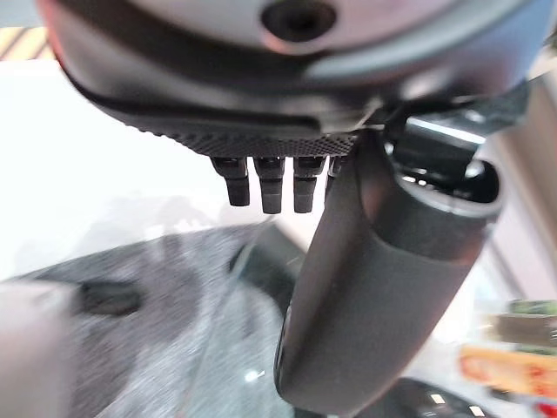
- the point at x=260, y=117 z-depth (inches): 2
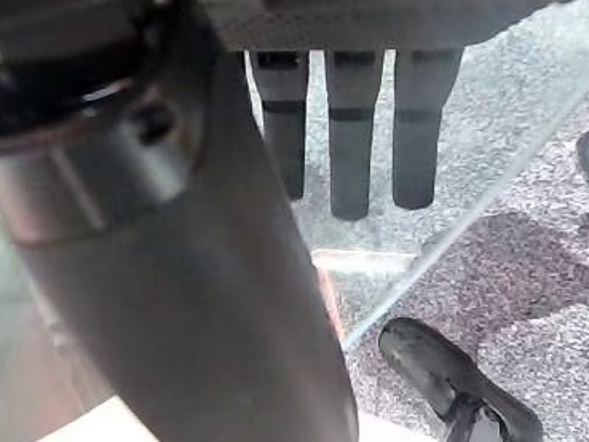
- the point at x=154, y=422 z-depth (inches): 3
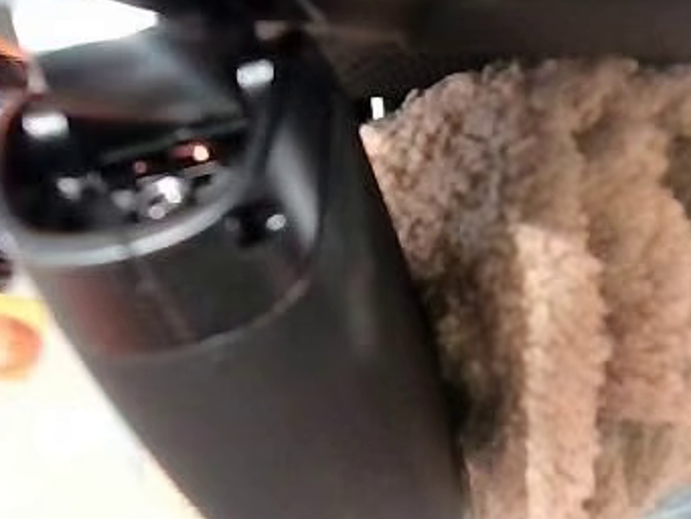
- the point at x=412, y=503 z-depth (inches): 3
